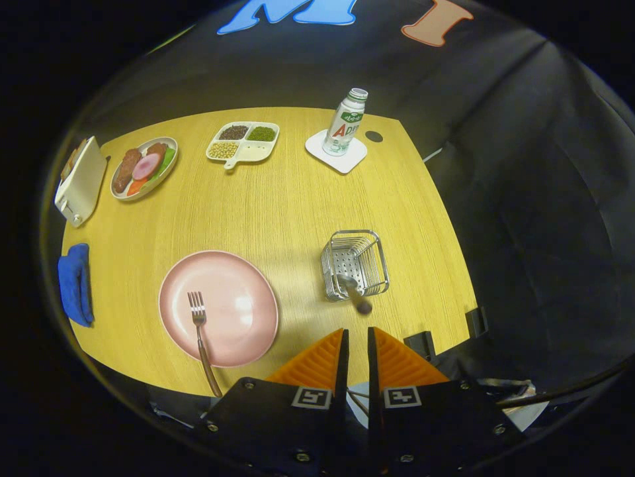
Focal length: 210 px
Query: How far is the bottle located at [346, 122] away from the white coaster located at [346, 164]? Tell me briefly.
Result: Straight line: 123 millimeters.
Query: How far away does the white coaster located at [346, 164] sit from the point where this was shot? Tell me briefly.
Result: Somewhere near 470 millimeters.
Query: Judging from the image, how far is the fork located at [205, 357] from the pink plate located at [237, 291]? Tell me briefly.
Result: Around 138 millimeters, point to point.
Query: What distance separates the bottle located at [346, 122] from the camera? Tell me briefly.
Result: Close to 373 millimeters.
